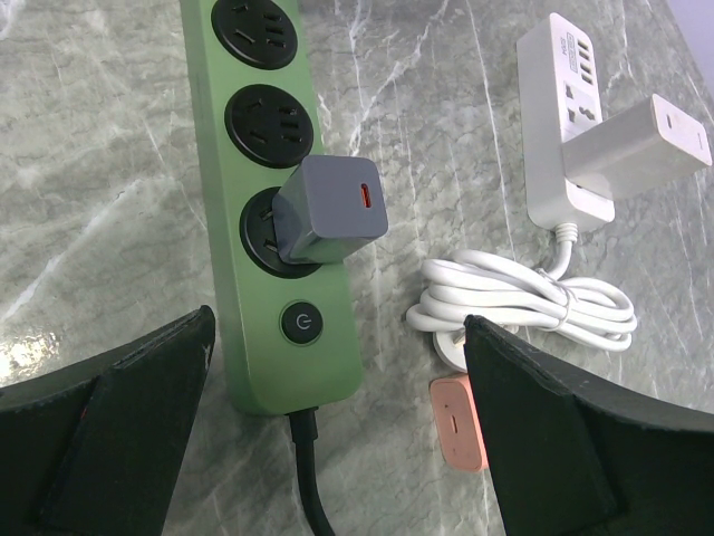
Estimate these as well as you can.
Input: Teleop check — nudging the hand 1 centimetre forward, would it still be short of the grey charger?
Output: yes
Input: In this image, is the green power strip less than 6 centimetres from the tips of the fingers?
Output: yes
